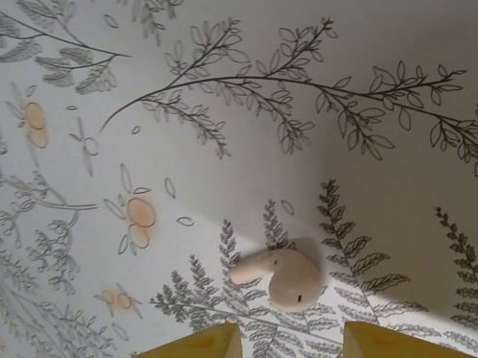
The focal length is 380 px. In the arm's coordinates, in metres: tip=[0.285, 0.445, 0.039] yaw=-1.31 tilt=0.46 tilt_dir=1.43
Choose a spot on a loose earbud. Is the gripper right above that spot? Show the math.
Loose earbud: at (283, 277)
Spot straight below the gripper: (317, 303)
Error right in the image ≈ -0.009 m
Error up in the image ≈ 0.008 m
Image right, in the arm's axes = (cos(yaw), sin(yaw)) = (cos(-1.31), sin(-1.31)) = (0.258, -0.966)
Image up, in the arm's axes = (-sin(yaw), cos(yaw)) = (0.966, 0.258)
Move = error right · image right + error up · image up = -0.009 · (0.258, -0.966) + 0.008 · (0.966, 0.258) = (0.005, 0.011) m
Goal = tip + move = (0.285, 0.445) + (0.005, 0.011) = (0.290, 0.456) m
Length of the move = √(0.005² + 0.011²) = 0.012 m
Lined up (within 0.02 m)? 0.012 < 0.02, so yes
